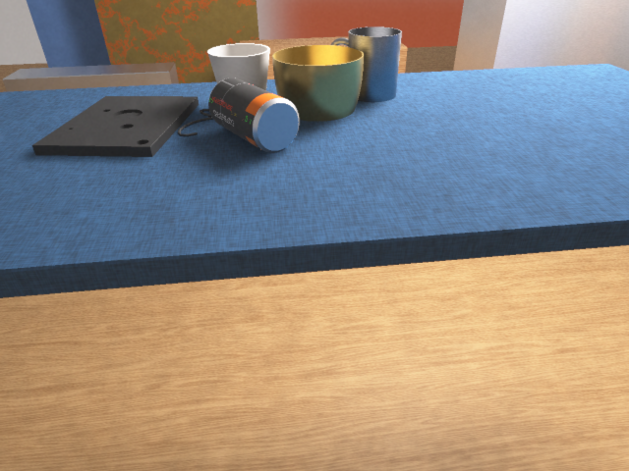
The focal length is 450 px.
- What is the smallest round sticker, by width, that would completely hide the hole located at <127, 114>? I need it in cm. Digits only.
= 4
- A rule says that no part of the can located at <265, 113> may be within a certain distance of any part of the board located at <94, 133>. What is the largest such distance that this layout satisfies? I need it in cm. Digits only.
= 5
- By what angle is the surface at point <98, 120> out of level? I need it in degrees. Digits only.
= 0
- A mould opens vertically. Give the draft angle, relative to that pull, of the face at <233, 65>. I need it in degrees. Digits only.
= 9
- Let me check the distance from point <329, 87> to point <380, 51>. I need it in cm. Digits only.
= 12
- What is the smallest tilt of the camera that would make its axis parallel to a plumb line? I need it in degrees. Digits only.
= 56
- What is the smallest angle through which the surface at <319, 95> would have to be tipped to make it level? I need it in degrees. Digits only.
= 84
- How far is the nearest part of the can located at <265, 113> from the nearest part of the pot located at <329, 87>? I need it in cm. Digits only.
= 4
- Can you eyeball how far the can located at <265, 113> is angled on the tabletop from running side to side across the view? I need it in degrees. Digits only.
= 53
